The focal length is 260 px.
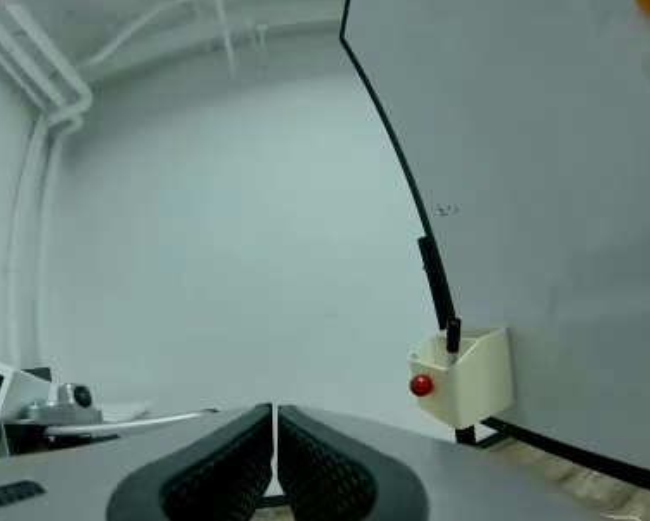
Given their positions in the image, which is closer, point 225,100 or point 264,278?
point 264,278

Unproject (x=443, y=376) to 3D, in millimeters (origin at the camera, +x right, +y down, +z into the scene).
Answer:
(158, 147, 317)

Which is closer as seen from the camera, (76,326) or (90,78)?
(76,326)

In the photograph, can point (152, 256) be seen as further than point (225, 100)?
No

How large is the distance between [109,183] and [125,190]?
179mm

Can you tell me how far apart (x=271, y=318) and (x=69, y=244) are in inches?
63.91

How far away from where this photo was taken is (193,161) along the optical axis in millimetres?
1627

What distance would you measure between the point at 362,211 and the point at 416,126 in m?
1.249

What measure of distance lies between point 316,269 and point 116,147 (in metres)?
1.851

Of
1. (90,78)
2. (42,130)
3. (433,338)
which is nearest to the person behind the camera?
(433,338)

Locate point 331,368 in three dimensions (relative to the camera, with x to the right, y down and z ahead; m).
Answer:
(0.054, 0.630, 1.473)

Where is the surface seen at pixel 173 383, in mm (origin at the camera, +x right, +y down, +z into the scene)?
(-897, 757, 1306)

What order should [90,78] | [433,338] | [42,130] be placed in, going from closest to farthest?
[433,338] → [42,130] → [90,78]

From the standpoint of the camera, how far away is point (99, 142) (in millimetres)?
1565

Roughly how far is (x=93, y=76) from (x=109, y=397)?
8.934ft

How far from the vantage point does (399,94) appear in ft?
1.536

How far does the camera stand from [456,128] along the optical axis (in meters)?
0.362

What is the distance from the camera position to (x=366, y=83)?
1.884 ft

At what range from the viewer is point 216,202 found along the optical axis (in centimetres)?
158.0

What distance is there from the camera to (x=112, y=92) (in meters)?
1.690

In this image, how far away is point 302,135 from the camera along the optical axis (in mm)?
1771

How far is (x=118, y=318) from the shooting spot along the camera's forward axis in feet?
4.338

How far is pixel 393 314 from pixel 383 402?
54.0cm
